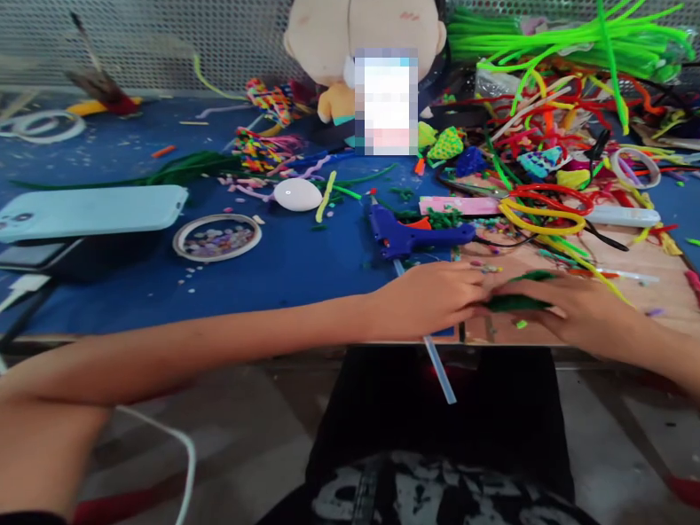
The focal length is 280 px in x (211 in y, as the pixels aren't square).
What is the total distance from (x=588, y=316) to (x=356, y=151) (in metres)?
0.430

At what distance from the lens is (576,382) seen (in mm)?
929

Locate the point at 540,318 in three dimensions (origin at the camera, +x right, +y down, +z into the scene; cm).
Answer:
(15.9, 6.4, 21.3)

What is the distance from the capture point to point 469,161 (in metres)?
0.364

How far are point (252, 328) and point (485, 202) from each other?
1.028 ft

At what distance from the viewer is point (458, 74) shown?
1.426 ft

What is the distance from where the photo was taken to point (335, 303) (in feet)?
0.775

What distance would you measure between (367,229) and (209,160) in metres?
0.304

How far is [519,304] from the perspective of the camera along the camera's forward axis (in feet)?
0.729

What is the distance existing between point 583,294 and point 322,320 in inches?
7.70

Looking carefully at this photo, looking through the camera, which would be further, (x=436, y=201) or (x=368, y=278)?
(x=436, y=201)

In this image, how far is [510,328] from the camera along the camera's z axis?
247 millimetres

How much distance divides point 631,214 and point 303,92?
0.632m

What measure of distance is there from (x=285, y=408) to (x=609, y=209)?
122.3cm

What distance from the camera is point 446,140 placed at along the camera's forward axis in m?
0.376

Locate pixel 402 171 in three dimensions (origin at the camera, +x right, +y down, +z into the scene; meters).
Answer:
(0.077, -0.180, 0.407)

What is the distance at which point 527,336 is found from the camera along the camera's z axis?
23.8 cm

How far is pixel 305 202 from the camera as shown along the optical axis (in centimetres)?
38.2

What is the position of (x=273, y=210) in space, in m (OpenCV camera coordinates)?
(-0.094, -0.090, 0.400)
